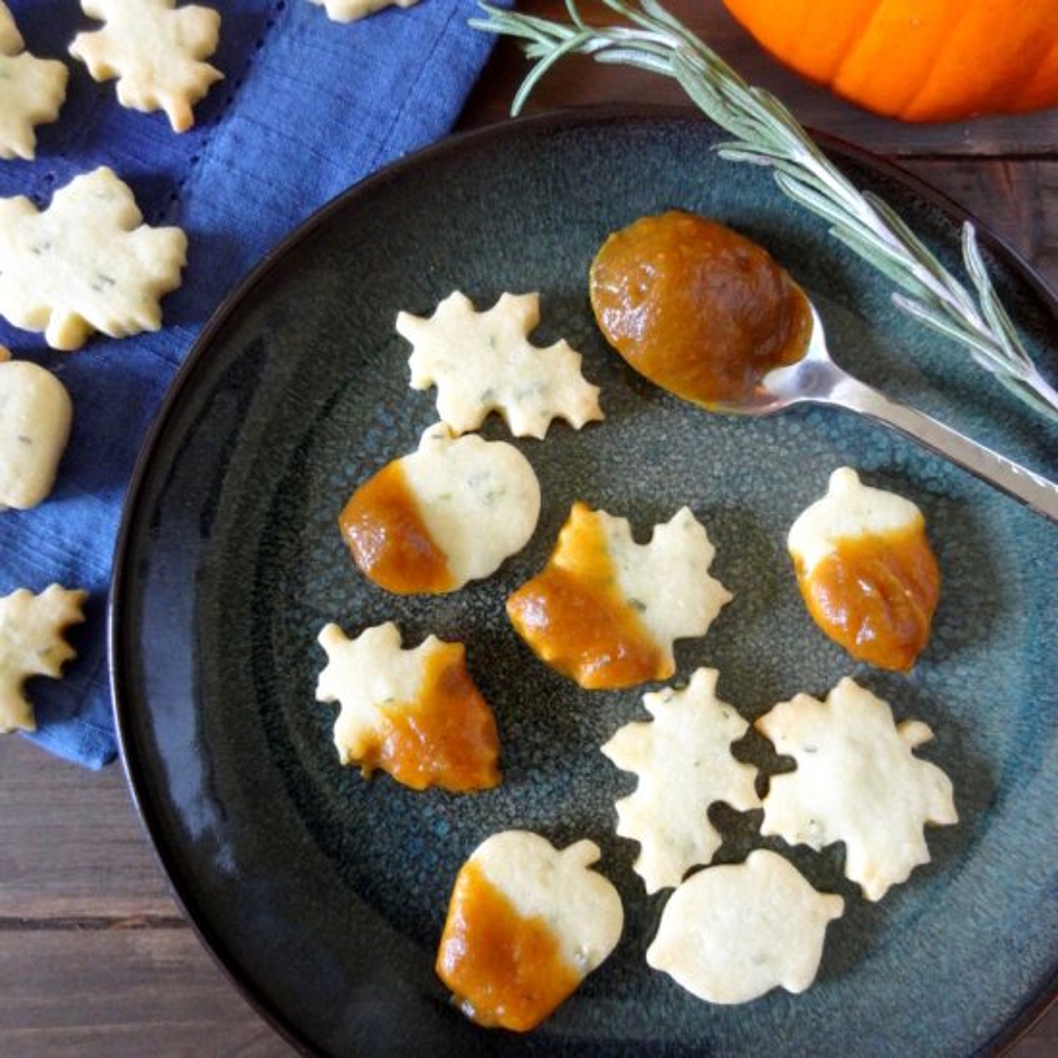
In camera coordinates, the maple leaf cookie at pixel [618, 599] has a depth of 37 cm.
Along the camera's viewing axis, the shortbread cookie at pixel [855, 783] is 36 cm out.
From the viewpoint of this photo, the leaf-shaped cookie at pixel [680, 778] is 36 cm away.
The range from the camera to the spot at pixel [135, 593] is 36 cm.
